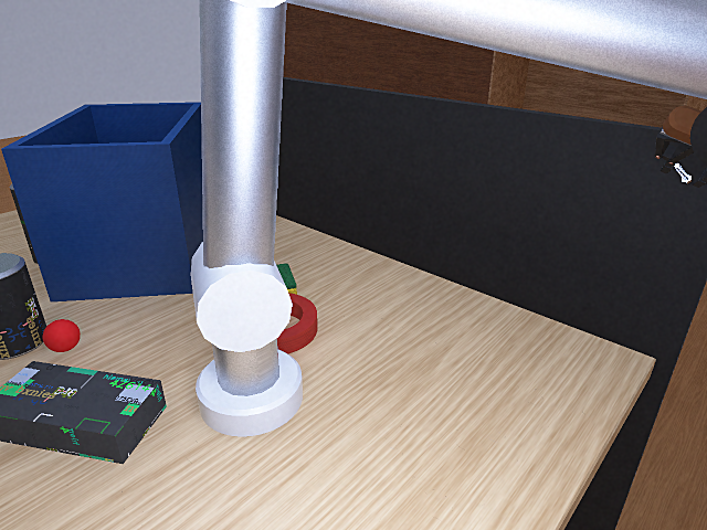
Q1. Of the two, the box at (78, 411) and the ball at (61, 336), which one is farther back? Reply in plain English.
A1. The ball lies farther out.

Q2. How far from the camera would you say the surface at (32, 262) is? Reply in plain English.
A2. Looks like 835 mm.

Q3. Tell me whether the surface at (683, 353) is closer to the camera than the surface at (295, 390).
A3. no

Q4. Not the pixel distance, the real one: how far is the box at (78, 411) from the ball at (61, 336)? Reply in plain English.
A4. Close to 157 mm.

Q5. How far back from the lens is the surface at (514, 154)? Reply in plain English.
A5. About 833 mm from the camera.

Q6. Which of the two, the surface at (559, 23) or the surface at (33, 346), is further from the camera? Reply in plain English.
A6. The more distant is the surface at (33, 346).

